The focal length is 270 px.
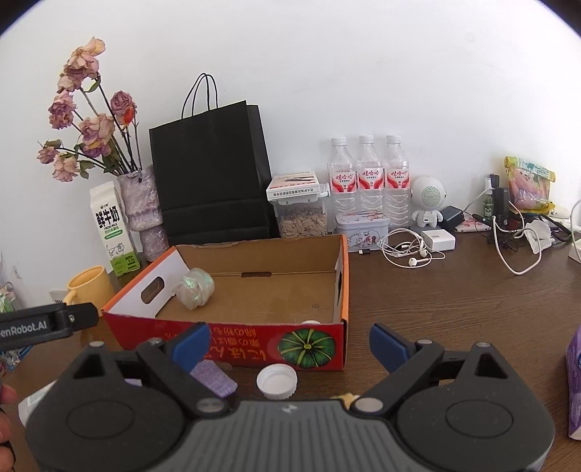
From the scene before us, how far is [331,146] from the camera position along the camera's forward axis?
57.6 centimetres

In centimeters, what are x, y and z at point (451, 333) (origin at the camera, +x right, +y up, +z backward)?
(20.2, -9.1, -29.0)

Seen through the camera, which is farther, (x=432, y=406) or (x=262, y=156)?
(x=262, y=156)

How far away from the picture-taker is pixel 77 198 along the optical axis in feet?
2.332

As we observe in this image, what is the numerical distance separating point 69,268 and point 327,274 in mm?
1071

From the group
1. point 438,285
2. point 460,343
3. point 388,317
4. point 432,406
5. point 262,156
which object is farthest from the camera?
point 262,156

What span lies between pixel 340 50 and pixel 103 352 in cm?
67.5

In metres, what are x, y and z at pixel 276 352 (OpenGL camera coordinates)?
(-0.015, -0.095, -0.273)

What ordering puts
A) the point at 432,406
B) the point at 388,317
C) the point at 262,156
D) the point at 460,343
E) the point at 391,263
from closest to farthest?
the point at 432,406 → the point at 460,343 → the point at 388,317 → the point at 391,263 → the point at 262,156

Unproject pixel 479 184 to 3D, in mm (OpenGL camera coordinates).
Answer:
(490, 202, -556)

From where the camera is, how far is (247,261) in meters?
0.492

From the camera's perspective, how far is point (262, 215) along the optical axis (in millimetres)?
552

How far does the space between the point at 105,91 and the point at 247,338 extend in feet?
2.690

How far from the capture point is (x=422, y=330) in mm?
307

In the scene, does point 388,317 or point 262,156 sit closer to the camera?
point 388,317

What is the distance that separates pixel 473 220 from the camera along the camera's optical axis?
0.567m

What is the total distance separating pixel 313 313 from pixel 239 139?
14.07 inches

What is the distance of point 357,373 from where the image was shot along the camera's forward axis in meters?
0.270

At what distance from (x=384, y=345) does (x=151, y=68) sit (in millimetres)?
805

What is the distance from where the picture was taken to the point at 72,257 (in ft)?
2.714

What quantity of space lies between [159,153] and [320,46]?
443 mm

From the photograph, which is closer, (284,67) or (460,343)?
(460,343)

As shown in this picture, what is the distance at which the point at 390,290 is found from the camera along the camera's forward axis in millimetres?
401
